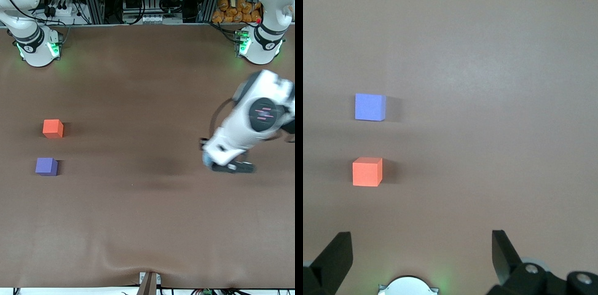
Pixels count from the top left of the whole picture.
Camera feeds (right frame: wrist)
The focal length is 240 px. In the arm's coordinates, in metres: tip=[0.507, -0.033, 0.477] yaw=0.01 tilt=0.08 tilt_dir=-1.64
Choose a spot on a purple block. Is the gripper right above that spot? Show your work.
Purple block: at (370, 107)
Going straight down, the gripper lands at: (433, 135)
Offset right in the image ≈ -0.145 m
Offset up in the image ≈ 0.077 m
Image right, in the arm's axes = (cos(yaw), sin(yaw)) = (cos(0.01), sin(0.01)) = (1.000, 0.010)
Image up, in the arm's axes = (-sin(yaw), cos(yaw)) = (-0.010, 1.000)
Move = offset right * image right + offset up * image up = -0.145 * (1.000, 0.010) + 0.077 * (-0.010, 1.000) = (-0.146, 0.076) m
Target = tip + move = (0.507, -0.033) + (-0.146, 0.076) = (0.361, 0.043) m
Length of the move = sqrt((-0.146)^2 + 0.076^2) = 0.165 m
Lined up (within 0.02 m)? 0.165 >= 0.02, so no
